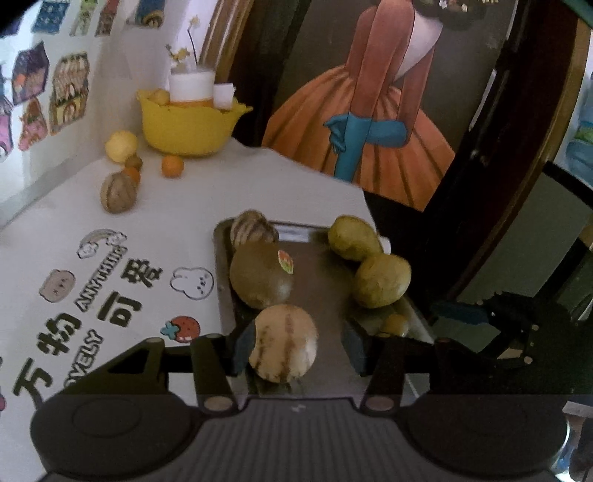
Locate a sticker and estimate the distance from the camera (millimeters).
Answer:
(285, 262), 230 millimeters

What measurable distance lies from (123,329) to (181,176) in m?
0.28

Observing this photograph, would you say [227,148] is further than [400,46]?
No

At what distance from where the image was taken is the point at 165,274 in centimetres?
23.4

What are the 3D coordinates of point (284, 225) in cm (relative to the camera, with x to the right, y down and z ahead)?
(-1.7, -3.9, 33.8)

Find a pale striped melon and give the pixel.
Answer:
(283, 343)

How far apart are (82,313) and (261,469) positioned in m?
0.21

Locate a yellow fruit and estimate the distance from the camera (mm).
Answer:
(120,147), 336 mm

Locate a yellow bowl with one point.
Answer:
(189,126)

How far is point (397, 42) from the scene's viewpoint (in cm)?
56.9

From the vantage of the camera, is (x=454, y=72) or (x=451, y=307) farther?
(x=454, y=72)

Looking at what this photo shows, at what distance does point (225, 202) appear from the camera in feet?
1.20

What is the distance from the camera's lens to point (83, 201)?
0.865 ft

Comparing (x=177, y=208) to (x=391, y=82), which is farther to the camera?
(x=391, y=82)

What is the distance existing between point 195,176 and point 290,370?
34.3 cm

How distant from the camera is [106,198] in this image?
0.25 meters

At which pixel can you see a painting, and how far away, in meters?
(370, 111), 0.711 meters

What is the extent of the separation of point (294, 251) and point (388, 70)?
667 mm

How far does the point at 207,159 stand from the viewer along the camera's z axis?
1.502ft

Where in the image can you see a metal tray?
(326,286)

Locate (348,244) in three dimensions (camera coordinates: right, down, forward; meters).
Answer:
(0.059, -0.014, 0.315)

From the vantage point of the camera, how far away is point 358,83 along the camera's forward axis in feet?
2.17

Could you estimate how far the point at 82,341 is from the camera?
0.15 m
